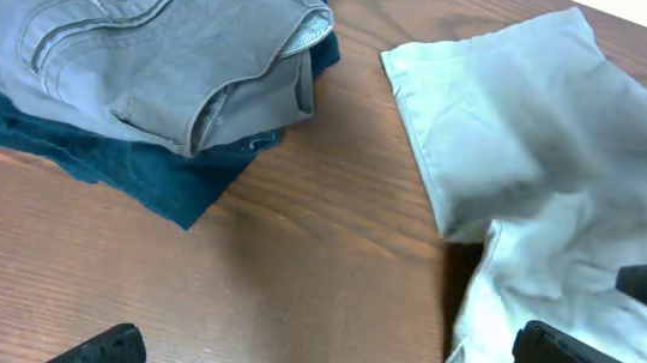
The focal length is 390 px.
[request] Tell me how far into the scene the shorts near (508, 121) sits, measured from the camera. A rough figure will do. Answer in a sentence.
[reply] The distance from the camera to the shorts near (508, 121) is 0.38 meters.
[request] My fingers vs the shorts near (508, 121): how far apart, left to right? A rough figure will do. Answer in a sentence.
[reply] The left/right displacement of the shorts near (508, 121) relative to the tool tip is 0.17 meters to the right.
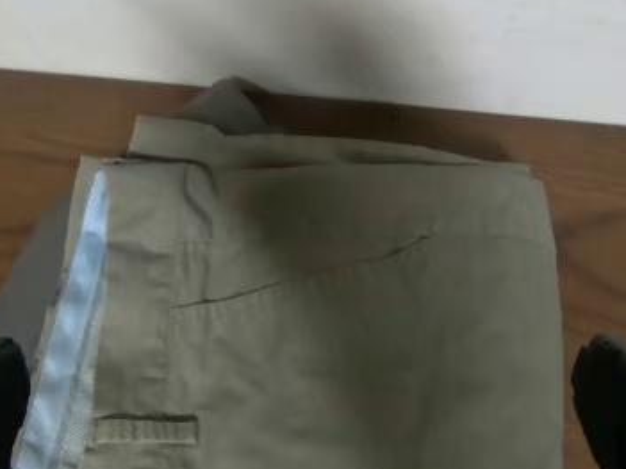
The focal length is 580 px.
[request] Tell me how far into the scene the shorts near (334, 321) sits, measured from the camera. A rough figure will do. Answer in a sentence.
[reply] The distance from the camera to the shorts is 0.31 meters.
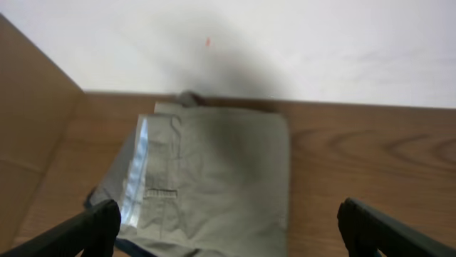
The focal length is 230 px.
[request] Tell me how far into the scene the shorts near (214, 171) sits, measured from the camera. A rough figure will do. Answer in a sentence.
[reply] The distance from the camera to the shorts is 0.40 meters.
